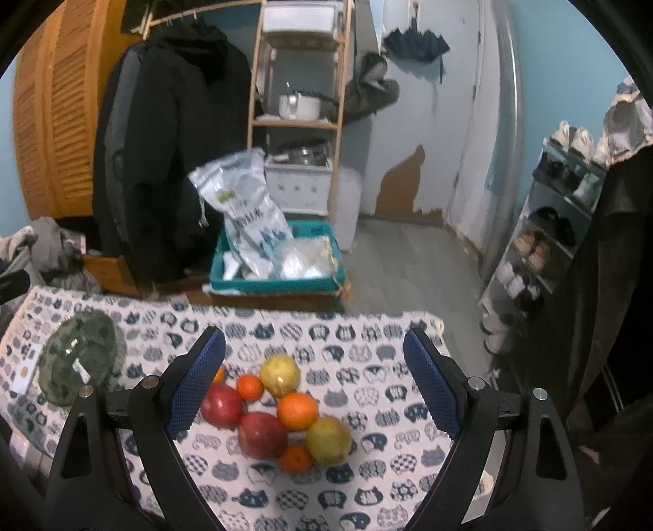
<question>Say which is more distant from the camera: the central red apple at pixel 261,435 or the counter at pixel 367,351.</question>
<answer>My answer is the counter.</answer>
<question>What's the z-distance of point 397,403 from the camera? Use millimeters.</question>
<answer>Its depth is about 360 mm.</answer>
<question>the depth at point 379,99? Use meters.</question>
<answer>About 0.681 m from the camera.</answer>
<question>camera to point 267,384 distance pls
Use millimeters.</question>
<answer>It's 340 mm away.</answer>
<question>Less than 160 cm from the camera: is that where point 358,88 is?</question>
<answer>yes</answer>
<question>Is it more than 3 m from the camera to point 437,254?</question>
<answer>no</answer>
